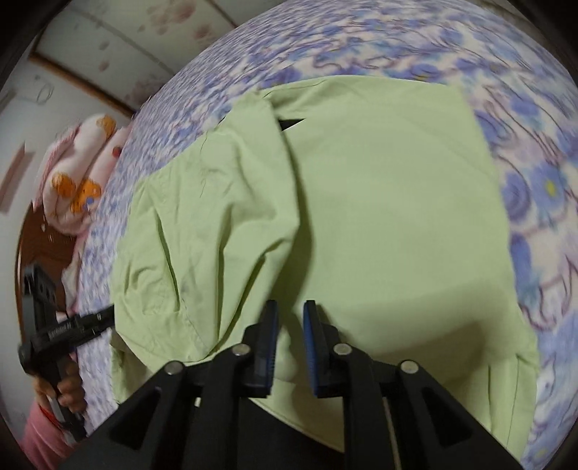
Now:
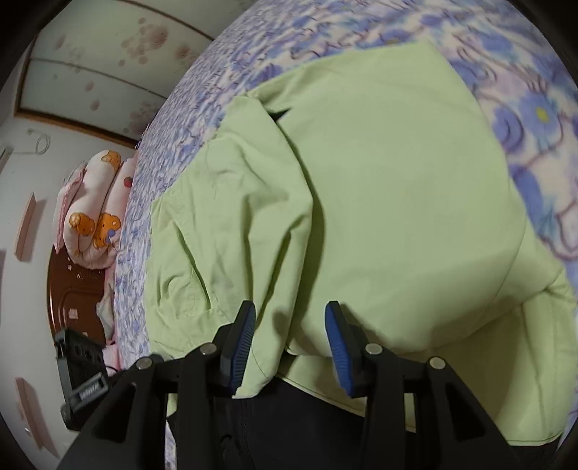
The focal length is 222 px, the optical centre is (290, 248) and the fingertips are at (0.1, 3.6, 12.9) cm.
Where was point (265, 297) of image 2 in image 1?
[232, 319]
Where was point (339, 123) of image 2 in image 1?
[350, 149]
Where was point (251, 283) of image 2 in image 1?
[220, 302]
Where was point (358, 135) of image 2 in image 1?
[367, 167]
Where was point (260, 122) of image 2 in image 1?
[265, 126]
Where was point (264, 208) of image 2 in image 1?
[246, 222]
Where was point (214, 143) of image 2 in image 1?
[213, 136]
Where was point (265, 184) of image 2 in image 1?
[253, 195]
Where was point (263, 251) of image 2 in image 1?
[237, 269]
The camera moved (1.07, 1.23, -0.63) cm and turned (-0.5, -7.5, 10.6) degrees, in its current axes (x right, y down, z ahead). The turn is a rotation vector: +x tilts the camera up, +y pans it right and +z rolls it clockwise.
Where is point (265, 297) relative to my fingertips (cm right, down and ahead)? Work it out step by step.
Match in image 1: (232, 319)
Lens distortion: too large to triangulate
Depth by eye ≈ 15.3 cm
Right of the camera = (x - centre x) · depth / focal length = (265 - 290) · 15.3 / 222 = -1.7 cm
Down from the camera = (y - centre y) · depth / focal length = (297 - 248) · 15.3 / 222 = 3.4 cm
Offset = (right, down, depth) - fingertips = (-1.7, 3.4, 15.3) - (0.1, 3.6, 12.9) = (-1.8, -0.2, 2.4) cm
If I closed now, would that point be between the fingertips? no
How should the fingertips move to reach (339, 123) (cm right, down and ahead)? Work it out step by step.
Match in image 1: (350, 149)
Lens distortion: too large to triangulate
Depth by eye ≈ 14.7 cm
Right of the camera ≈ 3.8 cm
Down from the camera ≈ -9.5 cm
Offset = (right, down, depth) - fingertips = (3.8, -9.5, 14.7) - (0.1, 3.6, 12.9) = (3.7, -13.1, 1.8) cm
If I closed now, would that point be between the fingertips? no
